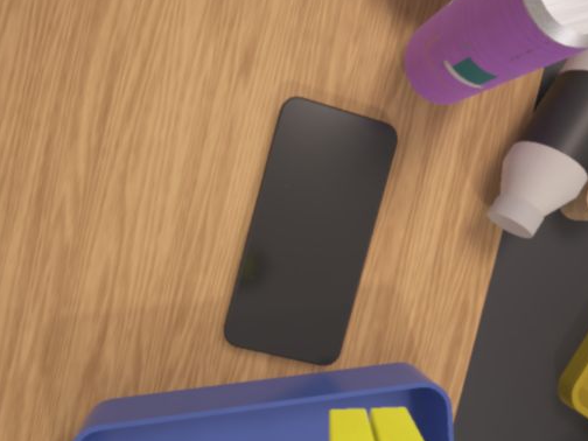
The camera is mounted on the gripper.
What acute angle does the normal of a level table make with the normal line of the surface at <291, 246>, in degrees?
0

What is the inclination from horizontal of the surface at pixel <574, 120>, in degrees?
30

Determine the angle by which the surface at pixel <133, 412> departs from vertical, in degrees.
0

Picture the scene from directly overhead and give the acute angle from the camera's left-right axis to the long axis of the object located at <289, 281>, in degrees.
75

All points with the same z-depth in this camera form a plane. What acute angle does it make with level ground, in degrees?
9

